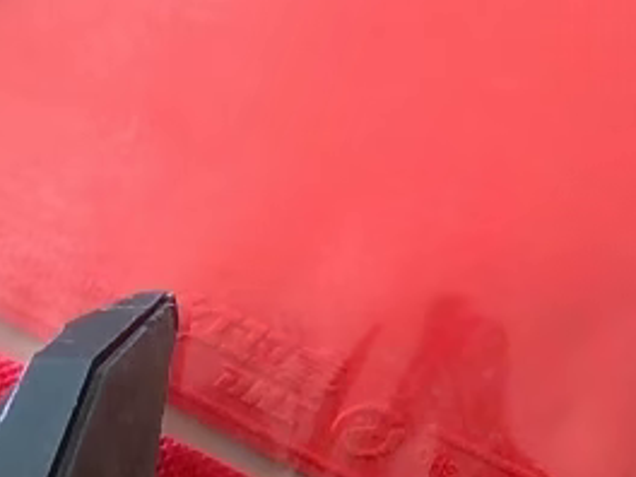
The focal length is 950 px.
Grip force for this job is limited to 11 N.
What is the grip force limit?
11 N
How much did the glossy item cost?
Can't tell from the photo.
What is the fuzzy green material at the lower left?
It's red, not green.
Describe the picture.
A glossy red surface with raised lettering and a logo fills most of the view, with a dark gripper finger and some fuzzy red material at the lower left.
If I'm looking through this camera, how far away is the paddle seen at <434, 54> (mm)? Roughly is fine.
144
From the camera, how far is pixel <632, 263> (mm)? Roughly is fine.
131
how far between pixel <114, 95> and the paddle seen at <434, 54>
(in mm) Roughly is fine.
50
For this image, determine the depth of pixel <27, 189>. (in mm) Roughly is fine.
148
